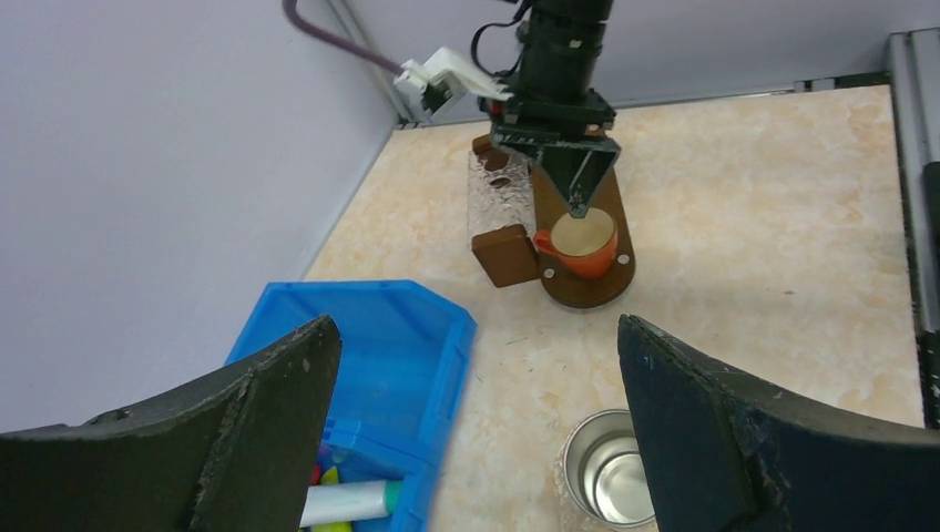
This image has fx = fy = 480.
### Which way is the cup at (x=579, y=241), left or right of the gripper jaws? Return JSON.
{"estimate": "right"}

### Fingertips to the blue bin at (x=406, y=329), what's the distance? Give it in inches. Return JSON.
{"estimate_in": 15.9}

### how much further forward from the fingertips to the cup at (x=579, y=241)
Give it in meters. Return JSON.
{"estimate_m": 0.231}

